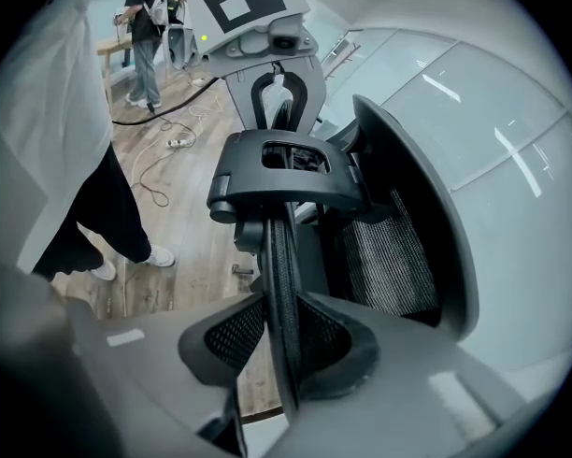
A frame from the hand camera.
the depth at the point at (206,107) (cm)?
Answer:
136.2 cm.
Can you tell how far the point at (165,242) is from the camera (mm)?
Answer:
Approximately 789 mm.
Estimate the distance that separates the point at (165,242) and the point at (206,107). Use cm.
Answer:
Just about 179.2 cm.
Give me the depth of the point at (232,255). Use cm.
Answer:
Roughly 100.3 cm from the viewpoint.
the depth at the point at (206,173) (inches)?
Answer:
It's about 43.6 in away.
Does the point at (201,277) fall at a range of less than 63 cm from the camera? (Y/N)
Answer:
N.
